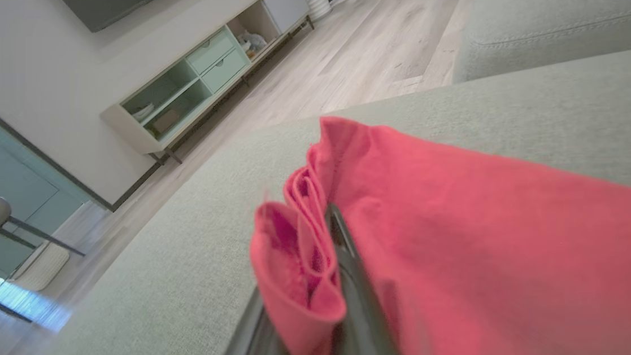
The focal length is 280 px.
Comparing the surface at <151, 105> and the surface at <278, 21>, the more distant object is the surface at <278, 21>.
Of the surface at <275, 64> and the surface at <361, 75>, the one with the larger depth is the surface at <275, 64>.
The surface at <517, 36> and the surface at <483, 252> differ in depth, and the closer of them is the surface at <483, 252>.
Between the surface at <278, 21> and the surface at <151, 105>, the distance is 1.3 m.
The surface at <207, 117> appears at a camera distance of 2.3 m.
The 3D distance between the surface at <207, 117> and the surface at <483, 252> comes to 2.5 m.
